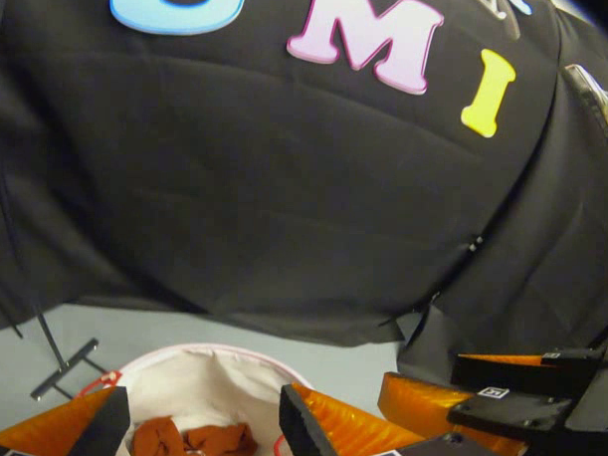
Need the closer of pixel (174, 62) and pixel (343, 266) to the camera.
pixel (174, 62)
Is pixel (27, 370) further away from the camera than pixel (356, 444)?
yep
Looking at this photo, what's the depth of pixel (315, 197)? [inches]
31.0 inches
What's the z-distance of pixel (283, 220) from the camera? [inches]
32.1 inches
What distance is pixel (339, 148) from the camera at? [inches]
28.0 inches
What's the 3D distance pixel (343, 266) to pixel (339, 148)? [inches]
16.6 inches
